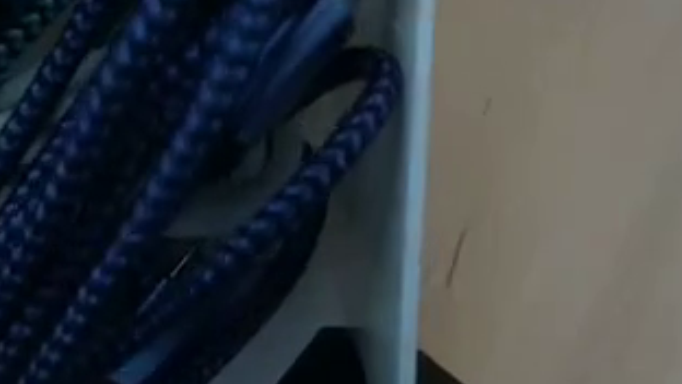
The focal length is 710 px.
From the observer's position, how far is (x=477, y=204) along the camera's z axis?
151 millimetres

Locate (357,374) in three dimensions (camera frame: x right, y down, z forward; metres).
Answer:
(0.002, 0.023, 0.087)

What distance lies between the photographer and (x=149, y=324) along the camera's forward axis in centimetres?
9.7

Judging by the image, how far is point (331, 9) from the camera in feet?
0.32

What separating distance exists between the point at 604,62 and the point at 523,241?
0.147 feet

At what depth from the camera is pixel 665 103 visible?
166 millimetres

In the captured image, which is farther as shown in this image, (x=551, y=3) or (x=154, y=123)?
(x=551, y=3)

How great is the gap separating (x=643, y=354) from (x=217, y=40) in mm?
119

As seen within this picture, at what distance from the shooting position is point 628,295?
0.16 metres

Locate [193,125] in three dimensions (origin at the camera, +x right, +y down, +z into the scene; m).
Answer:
(-0.019, -0.009, 0.092)

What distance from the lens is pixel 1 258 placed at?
0.09 m

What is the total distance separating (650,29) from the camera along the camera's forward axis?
0.547 ft

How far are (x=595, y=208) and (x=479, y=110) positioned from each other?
34 mm

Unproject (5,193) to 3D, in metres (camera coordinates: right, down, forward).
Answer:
(-0.047, 0.000, 0.097)

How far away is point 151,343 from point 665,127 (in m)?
0.13

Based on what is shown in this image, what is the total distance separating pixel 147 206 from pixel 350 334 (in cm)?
3.4

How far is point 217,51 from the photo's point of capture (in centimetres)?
9.3

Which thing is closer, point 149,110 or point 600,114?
point 149,110

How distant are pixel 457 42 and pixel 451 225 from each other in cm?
3.9

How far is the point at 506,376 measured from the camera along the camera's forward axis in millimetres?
148

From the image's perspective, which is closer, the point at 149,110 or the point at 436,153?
the point at 149,110
